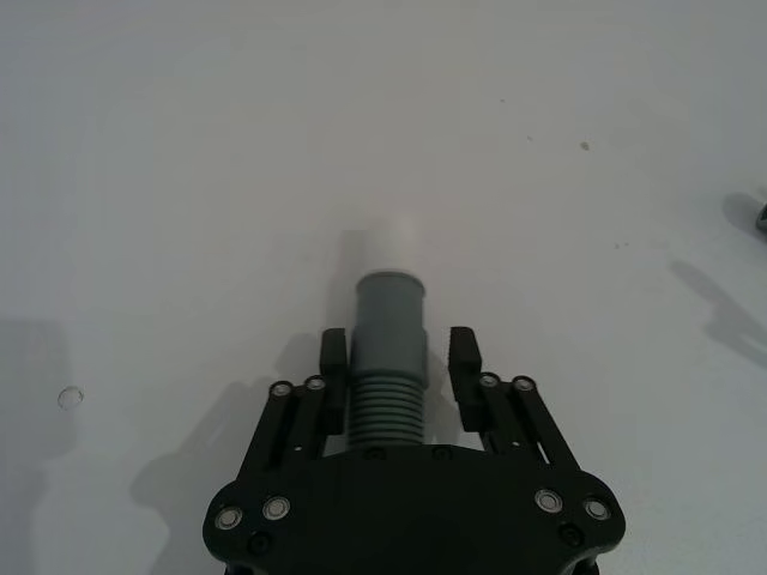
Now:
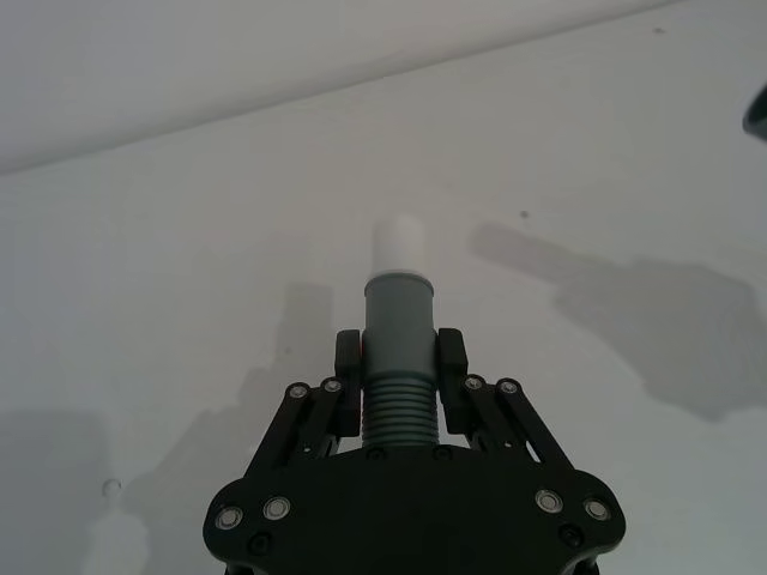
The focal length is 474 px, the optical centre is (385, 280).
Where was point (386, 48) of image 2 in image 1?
out of view
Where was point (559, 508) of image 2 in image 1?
on the gripper
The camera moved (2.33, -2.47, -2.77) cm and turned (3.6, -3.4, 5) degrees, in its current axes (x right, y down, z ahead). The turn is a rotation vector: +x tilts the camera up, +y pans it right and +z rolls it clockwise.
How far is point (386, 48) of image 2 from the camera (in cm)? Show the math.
Same point in image 1: out of view, so can't triangulate
Estimated depth ≈ 40.9 cm
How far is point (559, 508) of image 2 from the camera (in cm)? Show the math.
Same point in image 1: it moves with the camera, so can't triangulate
Estimated depth ≈ 10.8 cm
